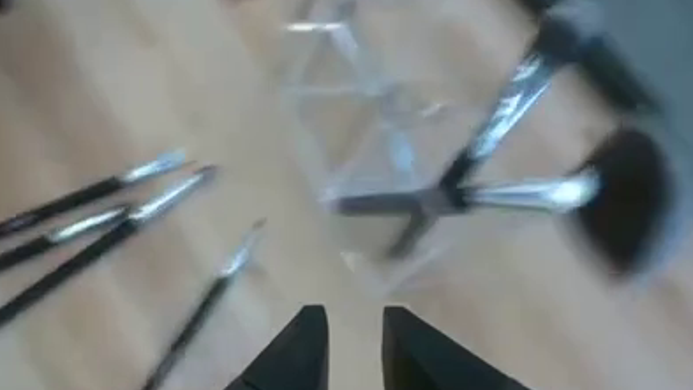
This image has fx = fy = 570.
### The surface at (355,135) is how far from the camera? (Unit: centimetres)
It's 33.4 centimetres away.

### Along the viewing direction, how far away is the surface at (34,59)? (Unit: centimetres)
Around 28.3 centimetres.

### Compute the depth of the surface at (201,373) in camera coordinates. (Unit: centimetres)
Approximately 24.1 centimetres.

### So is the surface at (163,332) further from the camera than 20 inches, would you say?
Nope.

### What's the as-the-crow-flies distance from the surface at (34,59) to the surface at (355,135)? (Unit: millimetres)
About 175 millimetres, straight-line.

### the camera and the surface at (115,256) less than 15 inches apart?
Yep.

